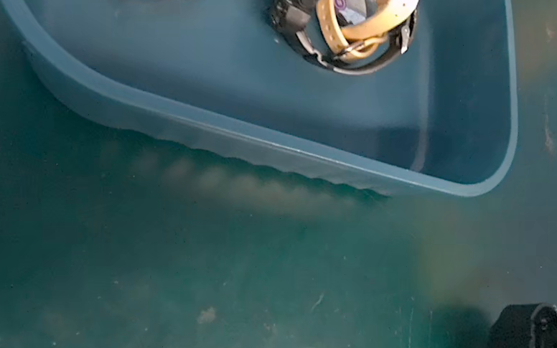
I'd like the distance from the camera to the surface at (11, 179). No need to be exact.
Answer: About 20cm.
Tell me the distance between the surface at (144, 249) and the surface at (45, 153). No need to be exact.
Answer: Somewhere around 5cm.
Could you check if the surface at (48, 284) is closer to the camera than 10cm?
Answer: no
